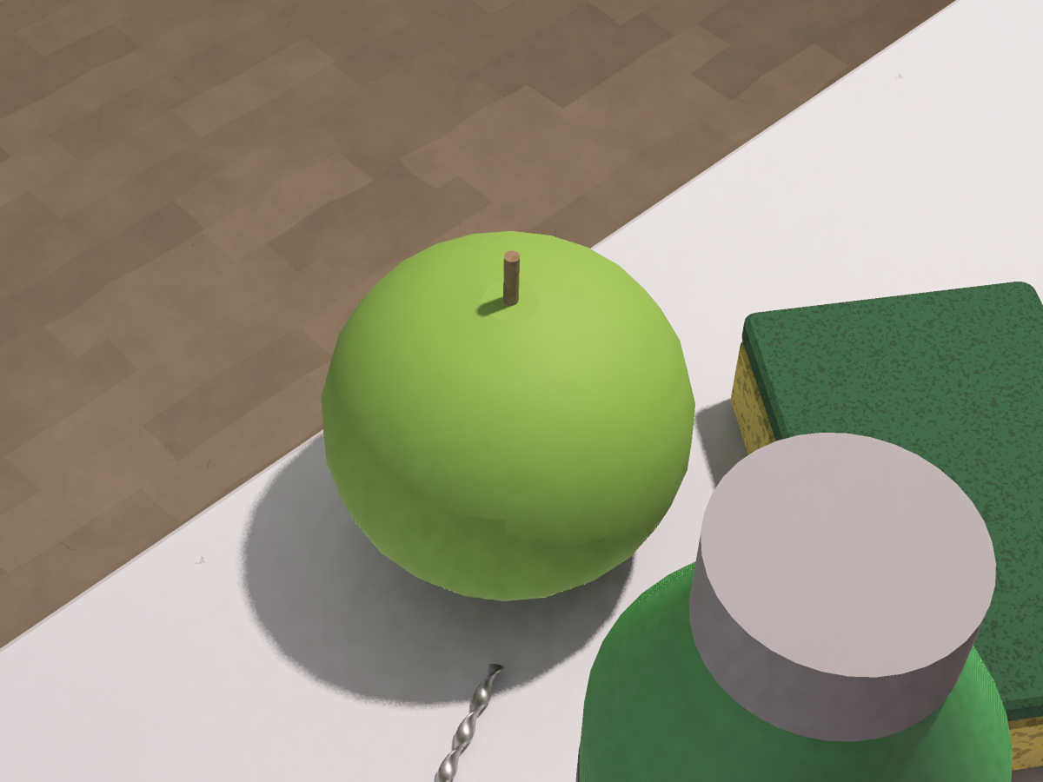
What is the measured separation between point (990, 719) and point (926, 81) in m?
0.239

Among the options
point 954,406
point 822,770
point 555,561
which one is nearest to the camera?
point 822,770

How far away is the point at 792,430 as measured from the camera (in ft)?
1.026

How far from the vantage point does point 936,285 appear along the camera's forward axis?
1.214ft

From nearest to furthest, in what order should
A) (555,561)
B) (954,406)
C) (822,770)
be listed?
(822,770), (555,561), (954,406)

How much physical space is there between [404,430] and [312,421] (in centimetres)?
123.7

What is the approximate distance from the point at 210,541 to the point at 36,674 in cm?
3.9

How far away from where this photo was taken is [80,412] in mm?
1509

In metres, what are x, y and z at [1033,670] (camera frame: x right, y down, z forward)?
(0.081, 0.044, 0.283)

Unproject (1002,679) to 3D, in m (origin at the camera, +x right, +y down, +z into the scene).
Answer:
(0.076, 0.046, 0.282)

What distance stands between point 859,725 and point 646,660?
2.9 cm

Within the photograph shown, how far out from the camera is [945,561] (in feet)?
0.593

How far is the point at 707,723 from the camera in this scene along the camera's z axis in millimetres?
190

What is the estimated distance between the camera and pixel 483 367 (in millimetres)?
279

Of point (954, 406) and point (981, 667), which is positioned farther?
point (954, 406)

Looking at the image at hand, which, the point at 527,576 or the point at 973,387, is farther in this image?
the point at 973,387

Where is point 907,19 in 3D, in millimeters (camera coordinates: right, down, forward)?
(404, -388, 1861)

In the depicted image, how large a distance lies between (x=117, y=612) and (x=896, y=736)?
0.561 feet

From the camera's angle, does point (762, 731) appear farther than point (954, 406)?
No

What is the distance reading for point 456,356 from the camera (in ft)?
0.918

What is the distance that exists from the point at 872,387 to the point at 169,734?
137mm

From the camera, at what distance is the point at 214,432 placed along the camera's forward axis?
1.498 metres

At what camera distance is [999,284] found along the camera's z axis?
336 millimetres
